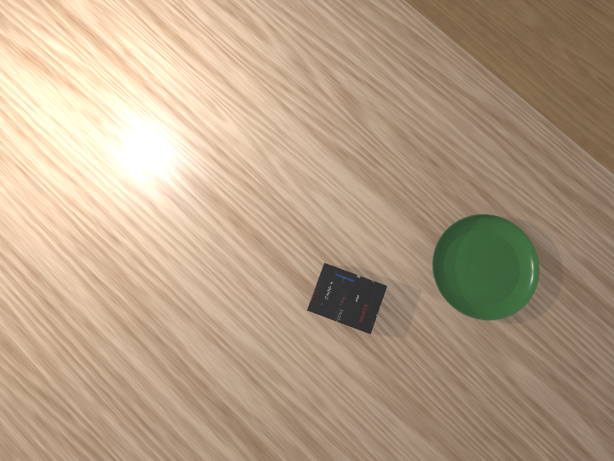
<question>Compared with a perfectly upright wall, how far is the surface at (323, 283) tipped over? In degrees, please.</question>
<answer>90°</answer>
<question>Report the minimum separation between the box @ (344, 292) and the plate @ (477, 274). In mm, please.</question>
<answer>78 mm</answer>
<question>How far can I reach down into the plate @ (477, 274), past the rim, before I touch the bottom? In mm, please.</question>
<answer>20 mm</answer>
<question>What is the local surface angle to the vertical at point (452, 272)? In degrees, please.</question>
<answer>90°</answer>
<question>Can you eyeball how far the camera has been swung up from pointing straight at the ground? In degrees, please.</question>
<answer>9°</answer>
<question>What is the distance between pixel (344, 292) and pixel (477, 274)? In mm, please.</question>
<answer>224 mm</answer>
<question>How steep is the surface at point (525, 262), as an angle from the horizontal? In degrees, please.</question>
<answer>27°</answer>
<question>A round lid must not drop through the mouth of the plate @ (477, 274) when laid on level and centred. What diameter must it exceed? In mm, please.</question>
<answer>168 mm</answer>
